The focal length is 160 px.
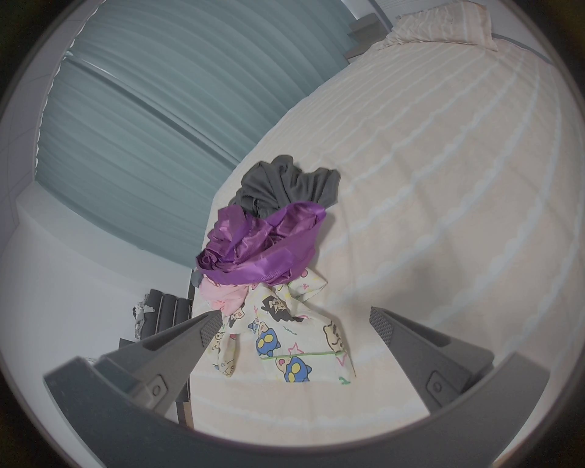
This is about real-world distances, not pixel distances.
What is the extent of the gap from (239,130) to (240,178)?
0.616m

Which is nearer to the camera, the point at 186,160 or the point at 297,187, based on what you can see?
the point at 297,187

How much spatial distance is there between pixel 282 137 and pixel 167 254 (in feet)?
6.734

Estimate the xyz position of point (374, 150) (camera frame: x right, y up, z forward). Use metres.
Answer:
(0.156, 0.157, 0.255)

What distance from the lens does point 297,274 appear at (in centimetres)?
21.1

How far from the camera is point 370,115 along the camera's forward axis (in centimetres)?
30.7

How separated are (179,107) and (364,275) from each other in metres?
1.514

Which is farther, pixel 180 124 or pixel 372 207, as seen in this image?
pixel 180 124

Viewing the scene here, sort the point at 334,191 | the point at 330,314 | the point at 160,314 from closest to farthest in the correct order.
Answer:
the point at 330,314 < the point at 334,191 < the point at 160,314

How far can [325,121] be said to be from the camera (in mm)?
450

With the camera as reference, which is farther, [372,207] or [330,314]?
[372,207]

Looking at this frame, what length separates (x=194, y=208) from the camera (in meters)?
1.468

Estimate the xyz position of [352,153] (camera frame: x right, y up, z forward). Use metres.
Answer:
(0.126, 0.168, 0.294)

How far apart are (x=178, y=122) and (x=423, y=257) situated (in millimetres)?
1532

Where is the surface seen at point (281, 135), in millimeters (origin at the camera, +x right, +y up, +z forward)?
(-51, 482, 693)

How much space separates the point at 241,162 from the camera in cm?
103.2

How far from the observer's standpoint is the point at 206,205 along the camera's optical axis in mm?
1481

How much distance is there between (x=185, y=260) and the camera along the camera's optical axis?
187.8 centimetres

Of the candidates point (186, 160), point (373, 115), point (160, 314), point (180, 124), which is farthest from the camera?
point (160, 314)

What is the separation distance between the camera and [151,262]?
1.541m

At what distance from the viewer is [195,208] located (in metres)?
1.465

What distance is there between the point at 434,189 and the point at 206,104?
1.434 meters

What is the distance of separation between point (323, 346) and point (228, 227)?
0.767 feet
